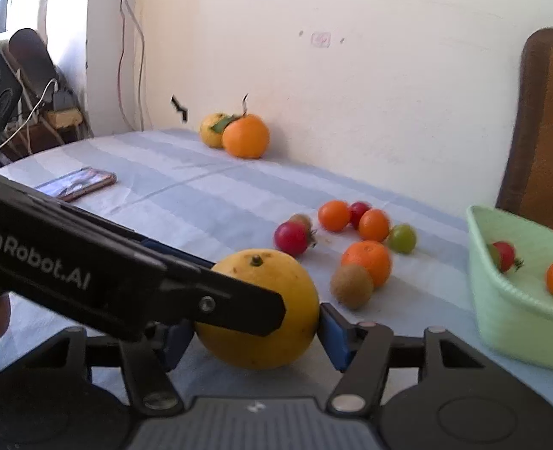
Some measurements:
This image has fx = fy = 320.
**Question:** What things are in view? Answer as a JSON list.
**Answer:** ["black gripper", "large yellow-orange round fruit", "small red, orange, brown and green round items", "orange fruit in the background", "yellowish fruit in the background", "pale green bowl", "phone-like flat object", "striped table surface", "white wall"]

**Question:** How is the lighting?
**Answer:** The scene is lit by soft, fairly even light.

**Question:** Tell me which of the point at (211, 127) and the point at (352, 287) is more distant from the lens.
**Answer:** the point at (211, 127)

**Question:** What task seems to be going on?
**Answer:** Picking up fruit, perhaps to put in a bowl

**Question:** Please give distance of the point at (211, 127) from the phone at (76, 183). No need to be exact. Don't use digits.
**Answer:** two hundred fifty-eight millimetres

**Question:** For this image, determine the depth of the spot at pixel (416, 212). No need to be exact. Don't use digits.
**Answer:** three hundred eighty-six millimetres

